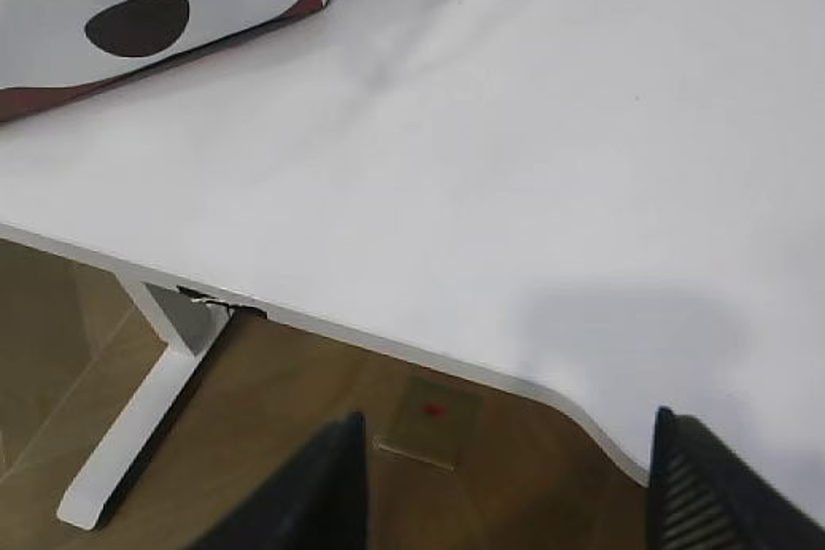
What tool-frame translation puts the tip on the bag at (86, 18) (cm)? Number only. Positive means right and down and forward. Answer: [-22.0, -3.9, 36.1]
